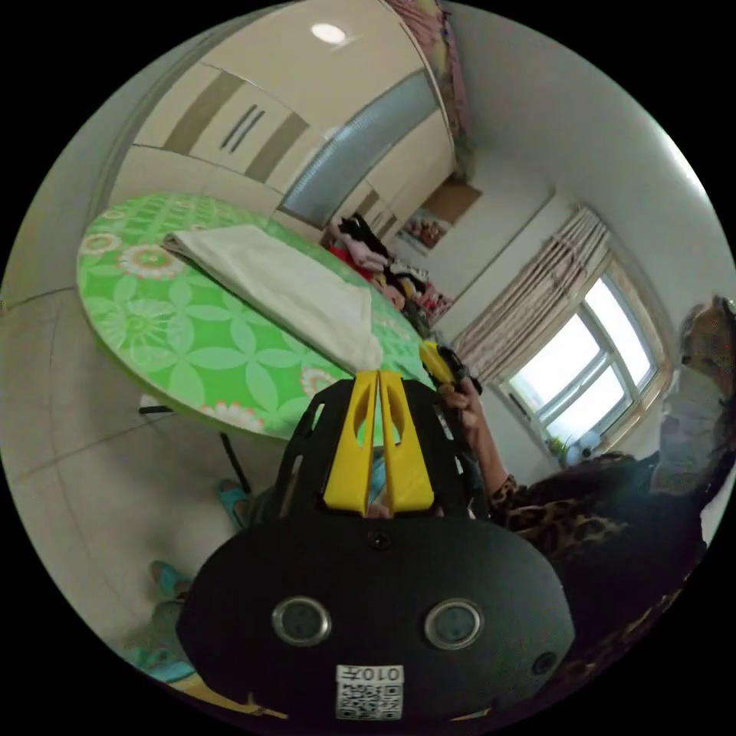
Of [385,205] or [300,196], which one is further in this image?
[385,205]

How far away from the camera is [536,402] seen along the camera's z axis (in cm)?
251.6

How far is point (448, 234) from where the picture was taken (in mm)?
2378

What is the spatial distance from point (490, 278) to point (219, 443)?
2.99 meters

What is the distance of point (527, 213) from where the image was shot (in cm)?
183.1

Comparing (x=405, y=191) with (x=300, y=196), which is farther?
(x=405, y=191)

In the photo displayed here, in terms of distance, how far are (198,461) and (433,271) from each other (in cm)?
302.7

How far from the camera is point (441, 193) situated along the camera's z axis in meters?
2.24

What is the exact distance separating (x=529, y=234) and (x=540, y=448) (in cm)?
274.6

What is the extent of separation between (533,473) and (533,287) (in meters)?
2.37

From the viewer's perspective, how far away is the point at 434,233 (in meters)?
2.44

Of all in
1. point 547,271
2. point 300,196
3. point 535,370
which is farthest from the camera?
point 535,370

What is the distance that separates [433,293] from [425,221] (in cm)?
106.7

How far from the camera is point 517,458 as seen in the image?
2367 millimetres

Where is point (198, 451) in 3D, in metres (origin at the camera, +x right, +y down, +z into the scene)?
(-0.892, 0.392, 0.864)

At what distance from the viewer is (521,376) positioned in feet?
8.27

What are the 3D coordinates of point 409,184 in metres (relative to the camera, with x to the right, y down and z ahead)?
(0.412, -2.042, 1.731)

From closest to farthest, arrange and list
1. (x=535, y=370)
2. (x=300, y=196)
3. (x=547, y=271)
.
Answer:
(x=300, y=196) → (x=547, y=271) → (x=535, y=370)

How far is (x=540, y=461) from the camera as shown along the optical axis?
7.350 ft

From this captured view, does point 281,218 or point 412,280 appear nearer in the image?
point 281,218

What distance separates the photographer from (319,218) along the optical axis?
4.804 ft

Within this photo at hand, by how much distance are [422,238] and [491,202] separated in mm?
1124

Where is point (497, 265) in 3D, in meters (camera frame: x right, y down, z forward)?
(1.530, -1.323, 2.119)
